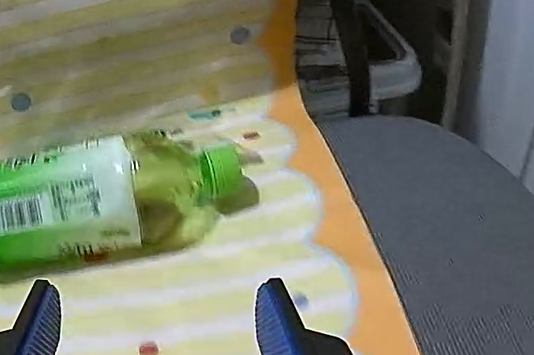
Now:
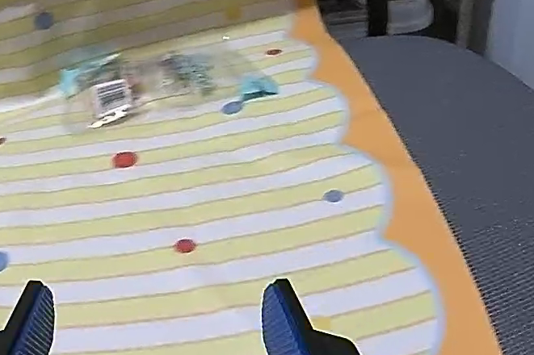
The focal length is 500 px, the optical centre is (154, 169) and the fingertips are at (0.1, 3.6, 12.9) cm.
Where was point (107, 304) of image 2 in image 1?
out of view
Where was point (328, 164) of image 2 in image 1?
[297, 264]
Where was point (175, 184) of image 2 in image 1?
[145, 283]
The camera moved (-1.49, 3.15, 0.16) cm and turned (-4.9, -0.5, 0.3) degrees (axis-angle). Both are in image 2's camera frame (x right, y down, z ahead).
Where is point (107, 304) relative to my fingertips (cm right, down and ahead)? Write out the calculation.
Match in image 1: out of view, so can't triangulate
Depth: about 22.7 cm
Right of the camera: about -2.2 cm
Down from the camera: about 6.3 cm
From the fingertips = (right, down, depth) - fingertips = (-2.2, 6.3, 22.7) - (0.1, 3.6, 12.9) = (-2.3, 2.7, 9.8) cm
Would the fingertips close on that exact spot? no
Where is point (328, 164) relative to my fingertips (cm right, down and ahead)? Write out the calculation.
Match in image 1: (297, 264)
Lens distortion: too large to triangulate
Depth: about 25.9 cm
Right of the camera: about 9.4 cm
Down from the camera: about -0.3 cm
From the fingertips = (right, down, depth) - fingertips = (9.4, -0.3, 25.9) - (0.1, 3.6, 12.9) = (9.3, -3.9, 13.0) cm
Would the fingertips close on that exact spot? no
